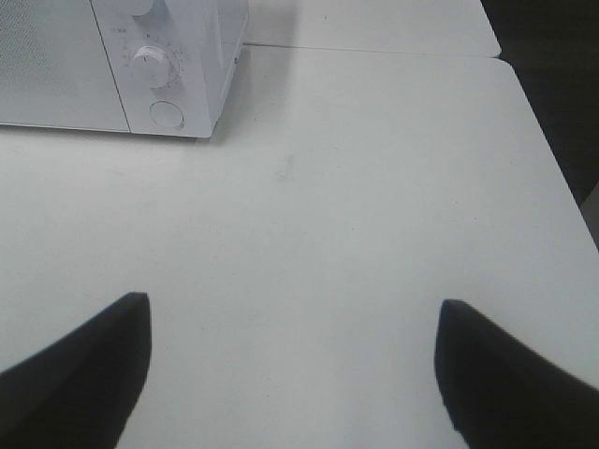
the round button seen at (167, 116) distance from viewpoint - 50.9 cm.
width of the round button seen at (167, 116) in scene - 3.5 cm.
